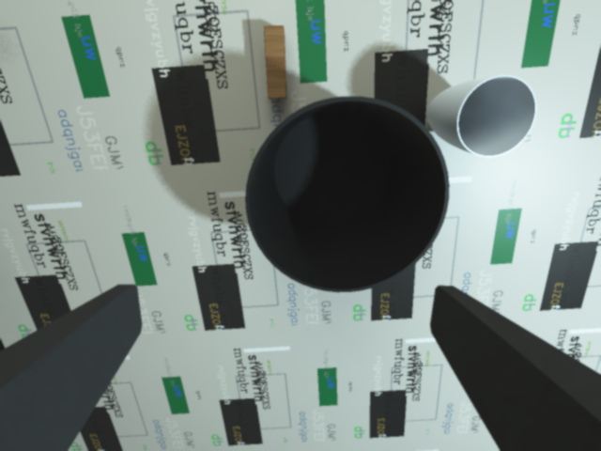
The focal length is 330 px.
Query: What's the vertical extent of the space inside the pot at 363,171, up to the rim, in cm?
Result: about 14.5 centimeters
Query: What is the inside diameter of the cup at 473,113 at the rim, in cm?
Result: about 7.2 centimeters
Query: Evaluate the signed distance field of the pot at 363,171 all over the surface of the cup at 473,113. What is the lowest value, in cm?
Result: about 2.9 centimeters
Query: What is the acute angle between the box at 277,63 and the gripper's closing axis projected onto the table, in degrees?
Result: about 87 degrees
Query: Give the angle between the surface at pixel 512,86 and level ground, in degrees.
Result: about 89 degrees
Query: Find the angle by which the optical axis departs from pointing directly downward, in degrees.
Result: about 21 degrees
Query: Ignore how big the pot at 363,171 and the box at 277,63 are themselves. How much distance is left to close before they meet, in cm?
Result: about 2.2 centimeters
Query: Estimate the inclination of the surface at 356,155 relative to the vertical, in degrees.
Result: about 90 degrees
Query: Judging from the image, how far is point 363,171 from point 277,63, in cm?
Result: about 17.3 centimeters
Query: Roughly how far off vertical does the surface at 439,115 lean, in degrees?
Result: about 4 degrees
